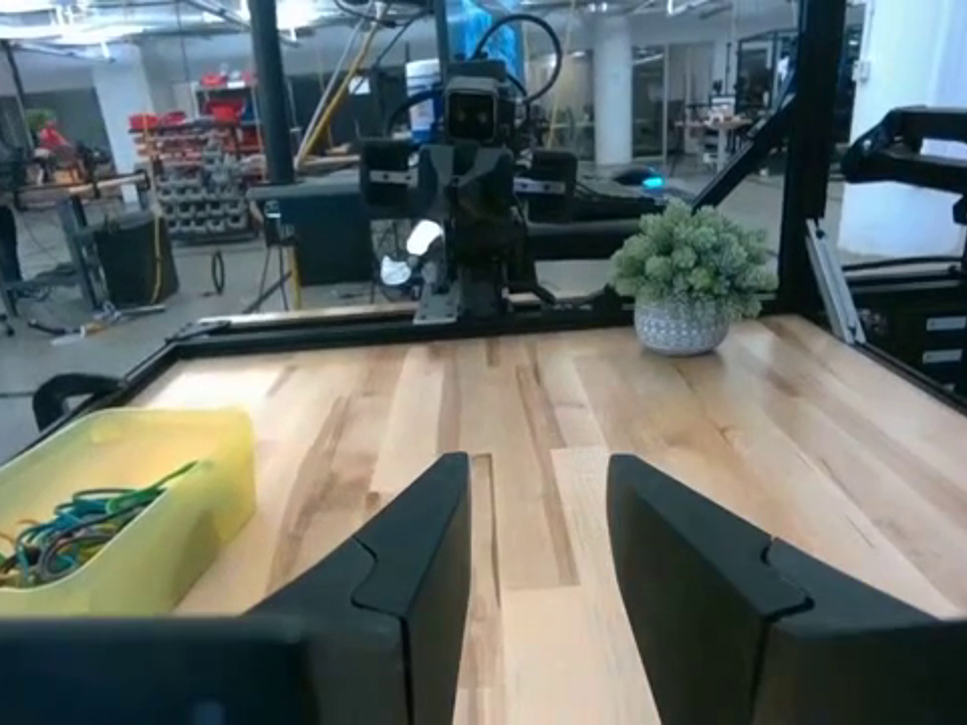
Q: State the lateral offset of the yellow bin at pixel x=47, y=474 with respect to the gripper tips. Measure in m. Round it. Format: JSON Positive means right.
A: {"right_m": -0.24}
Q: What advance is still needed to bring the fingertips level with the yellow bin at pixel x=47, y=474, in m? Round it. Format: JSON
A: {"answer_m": 0.21}
